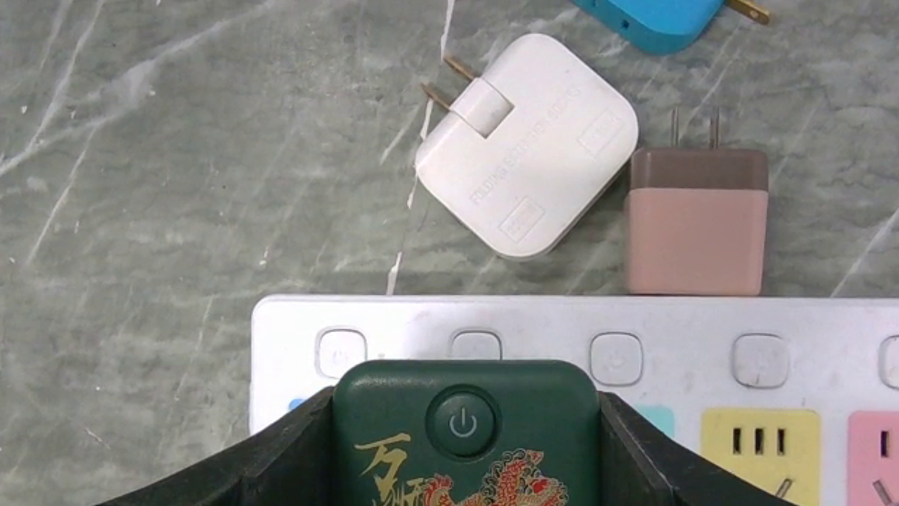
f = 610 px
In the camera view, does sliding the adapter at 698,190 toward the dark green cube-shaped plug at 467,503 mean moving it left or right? Left
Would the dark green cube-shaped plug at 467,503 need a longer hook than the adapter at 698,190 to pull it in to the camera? No
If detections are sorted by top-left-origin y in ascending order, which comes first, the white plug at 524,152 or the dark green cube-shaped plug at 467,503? The white plug
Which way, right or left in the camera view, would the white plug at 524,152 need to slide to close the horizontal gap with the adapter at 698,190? Right
